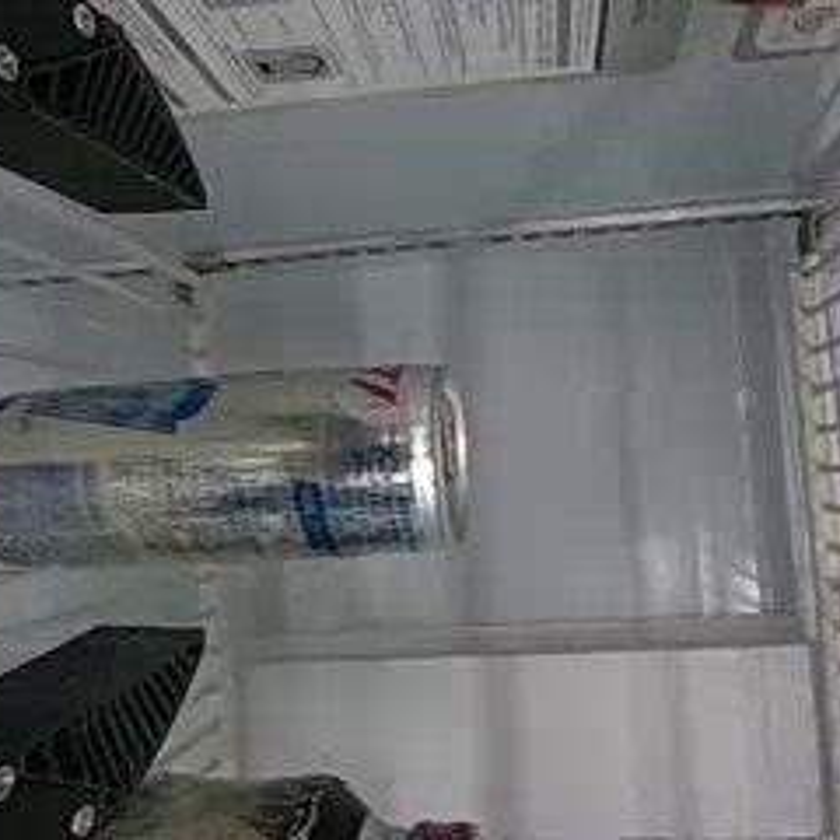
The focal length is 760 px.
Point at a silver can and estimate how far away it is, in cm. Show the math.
Position in the image: (299, 463)
Edge pixels: (208, 380), (219, 562)
Span in pixels = sqrt((219 - 208)^2 + (562 - 380)^2) = 182 px
Real span: about 4.9 cm
Distance = focal length * real span / span in pixels = 760 * 4.9 / 182 = 20.5 cm
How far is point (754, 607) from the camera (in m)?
0.346
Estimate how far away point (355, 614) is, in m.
0.366
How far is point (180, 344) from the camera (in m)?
0.349
